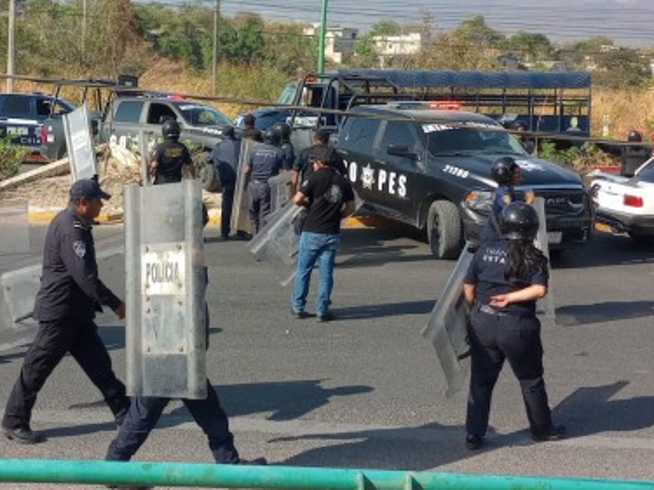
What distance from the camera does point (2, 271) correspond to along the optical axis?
902 cm

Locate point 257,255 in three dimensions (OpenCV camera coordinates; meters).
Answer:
(-0.80, 0.12, 12.80)

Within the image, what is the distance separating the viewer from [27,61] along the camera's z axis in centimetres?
5071

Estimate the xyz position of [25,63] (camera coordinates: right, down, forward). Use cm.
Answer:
(-1395, -839, 5019)

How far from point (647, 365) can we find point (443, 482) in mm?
5780

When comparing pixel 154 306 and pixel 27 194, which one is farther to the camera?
pixel 27 194

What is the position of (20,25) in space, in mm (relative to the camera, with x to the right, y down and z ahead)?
(-14963, -10732, 52808)

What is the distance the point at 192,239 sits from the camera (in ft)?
18.0

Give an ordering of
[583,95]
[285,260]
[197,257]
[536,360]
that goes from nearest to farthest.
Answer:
[197,257]
[536,360]
[285,260]
[583,95]

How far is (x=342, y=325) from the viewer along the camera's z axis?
10.4 m

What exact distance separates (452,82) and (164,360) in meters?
22.6

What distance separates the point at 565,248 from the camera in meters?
15.4

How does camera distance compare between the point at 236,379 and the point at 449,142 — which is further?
the point at 449,142

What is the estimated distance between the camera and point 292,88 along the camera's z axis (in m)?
28.3

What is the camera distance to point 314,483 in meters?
4.03

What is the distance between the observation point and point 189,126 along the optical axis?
67.6 feet

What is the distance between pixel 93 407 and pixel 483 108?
66.7 ft

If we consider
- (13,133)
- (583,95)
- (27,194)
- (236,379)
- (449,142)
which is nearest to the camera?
(236,379)

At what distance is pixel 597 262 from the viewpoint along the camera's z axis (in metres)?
14.5

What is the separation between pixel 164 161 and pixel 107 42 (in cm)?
3978

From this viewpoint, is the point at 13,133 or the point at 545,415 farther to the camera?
the point at 13,133

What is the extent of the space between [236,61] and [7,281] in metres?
67.5

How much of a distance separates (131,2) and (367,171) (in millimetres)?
49639
